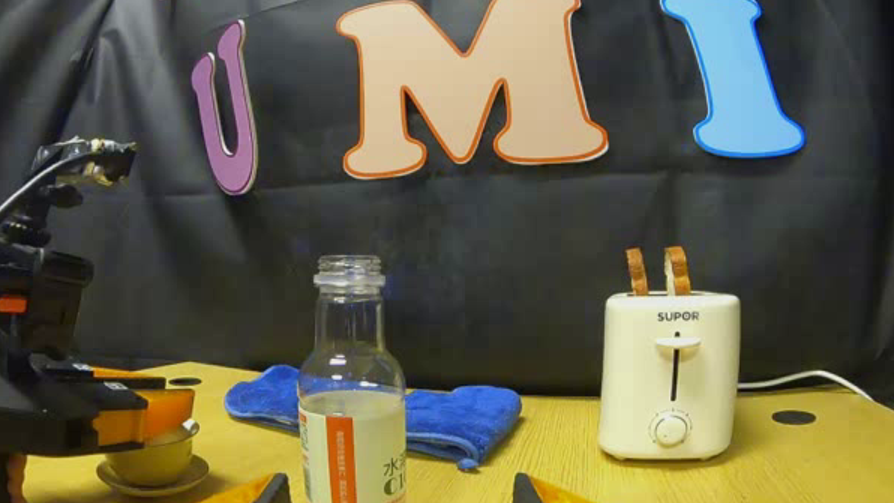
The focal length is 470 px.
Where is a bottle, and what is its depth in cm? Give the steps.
Position in the image: (351, 400)
Endpoints: (299, 406), (404, 406)
Size in the image = 404 - 299 = 105 px
True size ≈ 5.7 cm
Depth = focal length * true size / size in the image = 470 * 5.7 / 105 = 25.5 cm
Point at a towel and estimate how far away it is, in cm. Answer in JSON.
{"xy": [441, 418], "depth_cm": 44.5}
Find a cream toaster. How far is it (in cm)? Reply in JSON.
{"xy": [669, 373], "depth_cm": 37.2}
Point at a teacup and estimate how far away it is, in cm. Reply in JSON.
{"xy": [156, 460], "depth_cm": 28.5}
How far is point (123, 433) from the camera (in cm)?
25.0
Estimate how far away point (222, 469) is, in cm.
37.4
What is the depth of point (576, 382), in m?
0.613
